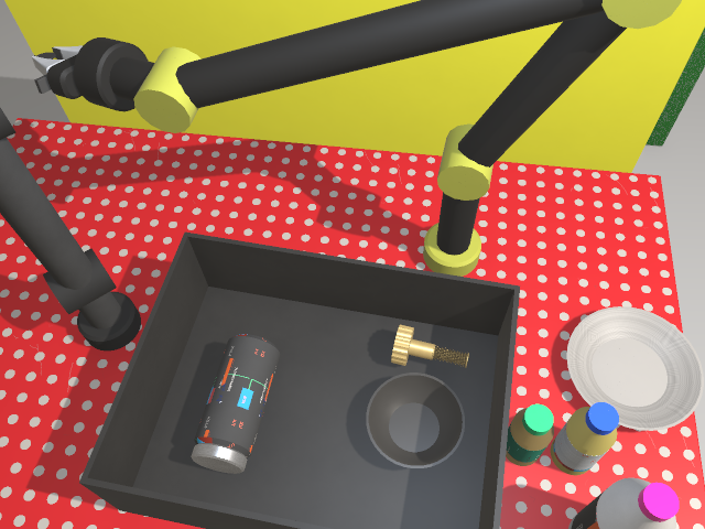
The bottle at pixel 630,507 has a depth from the camera of 57.9 centimeters.
The camera is separated from the jar at pixel 236,405 by 73.6 centimeters.
The distance from the spot at 143,44 to the plate at pixel 636,367 is 87.6 centimeters.
Of the spot at 248,427 and the spot at 348,55, the one in front from the camera's view is the spot at 348,55.
The bottle at pixel 630,507 lies at a distance from the jar at pixel 236,405 of about 41.0 centimeters.
The range from the camera to the plate at pixel 636,367 is 81.2 centimeters.
